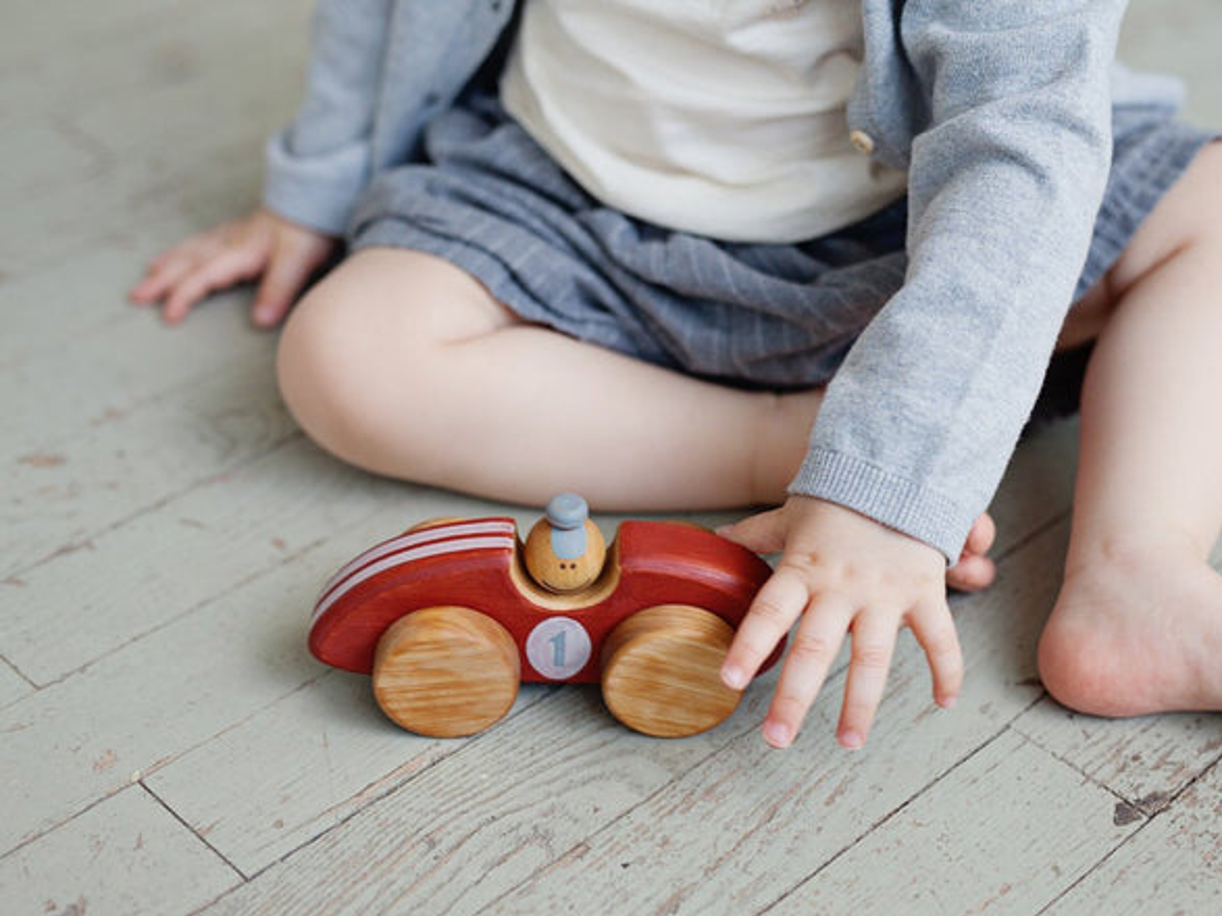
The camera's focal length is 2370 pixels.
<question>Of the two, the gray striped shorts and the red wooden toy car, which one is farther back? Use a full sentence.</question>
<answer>Between the gray striped shorts and the red wooden toy car, the object deeper in the scene is the gray striped shorts.</answer>
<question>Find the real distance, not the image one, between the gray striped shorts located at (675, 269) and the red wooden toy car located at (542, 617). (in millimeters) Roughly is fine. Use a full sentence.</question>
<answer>Measured point to point, the gray striped shorts located at (675, 269) and the red wooden toy car located at (542, 617) are 165 millimetres apart.</answer>
